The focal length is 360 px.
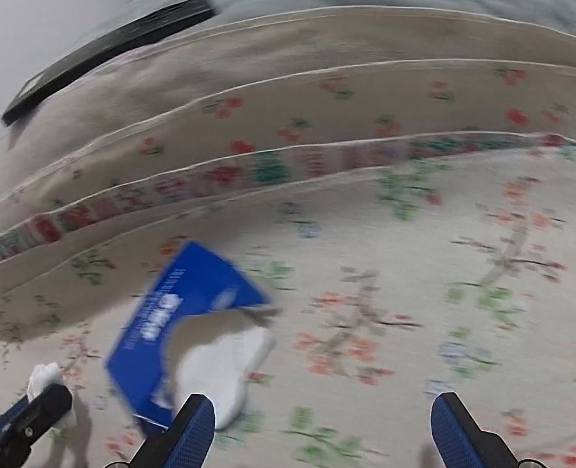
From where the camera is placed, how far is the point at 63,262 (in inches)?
8.23

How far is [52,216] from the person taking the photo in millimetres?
193

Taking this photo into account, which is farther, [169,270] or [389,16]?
[169,270]

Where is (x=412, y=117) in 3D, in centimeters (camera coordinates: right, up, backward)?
(6.1, 6.2, -17.0)

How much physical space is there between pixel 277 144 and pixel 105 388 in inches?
7.08

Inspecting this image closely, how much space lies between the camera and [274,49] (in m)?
0.162

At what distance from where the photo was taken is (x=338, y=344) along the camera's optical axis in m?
0.159

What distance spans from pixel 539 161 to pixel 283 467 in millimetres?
204

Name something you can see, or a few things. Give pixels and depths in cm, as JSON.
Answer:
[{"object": "box", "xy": [180, 311], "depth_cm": 17.2}, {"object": "tissue", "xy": [45, 377], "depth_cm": 16.8}]

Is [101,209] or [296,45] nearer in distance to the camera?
[296,45]

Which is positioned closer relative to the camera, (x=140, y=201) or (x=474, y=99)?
(x=474, y=99)

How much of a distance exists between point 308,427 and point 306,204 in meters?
0.112

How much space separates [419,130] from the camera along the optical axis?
0.172 m

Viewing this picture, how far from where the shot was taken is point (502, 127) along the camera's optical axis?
16.6 centimetres

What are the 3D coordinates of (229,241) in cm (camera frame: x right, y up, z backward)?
(-3.4, -0.4, -20.4)

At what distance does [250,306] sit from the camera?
18.6 centimetres

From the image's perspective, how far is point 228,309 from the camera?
6.90 inches

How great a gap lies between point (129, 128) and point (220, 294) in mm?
103
